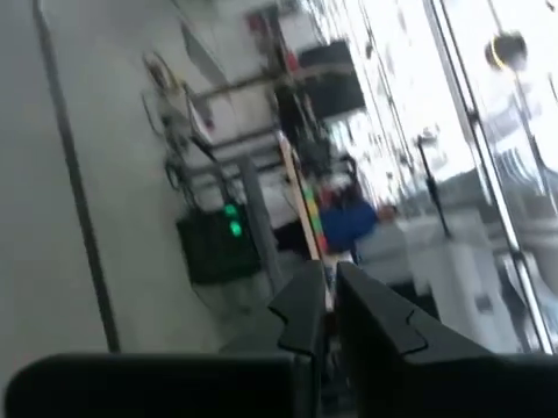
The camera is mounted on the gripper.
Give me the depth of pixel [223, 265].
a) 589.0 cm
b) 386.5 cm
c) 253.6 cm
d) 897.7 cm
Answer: c
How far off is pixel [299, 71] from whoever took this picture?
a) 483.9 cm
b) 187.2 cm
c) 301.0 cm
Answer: c
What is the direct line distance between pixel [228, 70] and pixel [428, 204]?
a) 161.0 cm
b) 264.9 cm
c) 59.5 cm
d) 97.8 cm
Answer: b
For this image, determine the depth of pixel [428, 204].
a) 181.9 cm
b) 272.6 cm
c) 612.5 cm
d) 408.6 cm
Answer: d
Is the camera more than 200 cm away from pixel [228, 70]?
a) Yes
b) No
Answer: a
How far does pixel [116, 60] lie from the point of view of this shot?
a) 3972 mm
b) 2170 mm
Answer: b
